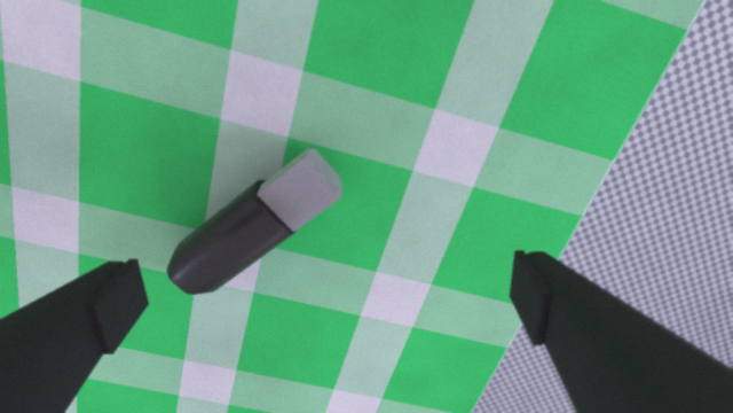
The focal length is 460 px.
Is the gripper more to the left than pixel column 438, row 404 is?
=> Yes
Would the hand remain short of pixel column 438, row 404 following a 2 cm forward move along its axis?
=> Yes
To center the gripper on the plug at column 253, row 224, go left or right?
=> Left
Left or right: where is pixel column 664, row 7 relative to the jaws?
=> Right
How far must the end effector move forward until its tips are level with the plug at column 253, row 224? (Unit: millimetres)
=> Around 18 mm
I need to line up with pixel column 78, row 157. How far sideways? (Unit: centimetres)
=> 6.9 cm to the left
